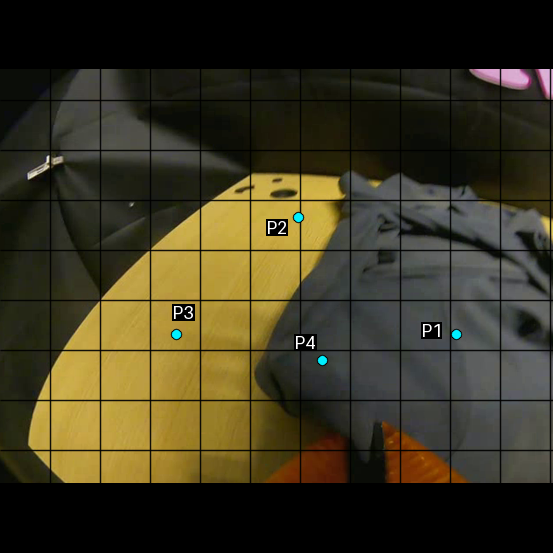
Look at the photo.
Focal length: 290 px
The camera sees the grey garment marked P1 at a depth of 20.2 cm.
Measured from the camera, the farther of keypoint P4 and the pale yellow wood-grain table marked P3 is the pale yellow wood-grain table marked P3.
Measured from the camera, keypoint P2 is 42.9 cm away.
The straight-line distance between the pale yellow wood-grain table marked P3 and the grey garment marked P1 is 26.5 cm.
